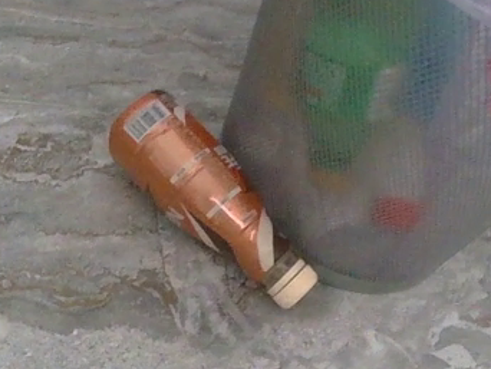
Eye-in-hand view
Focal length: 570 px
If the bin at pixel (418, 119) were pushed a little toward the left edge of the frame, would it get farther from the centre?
No.

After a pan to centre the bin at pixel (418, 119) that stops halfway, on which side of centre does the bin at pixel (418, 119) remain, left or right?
Right.

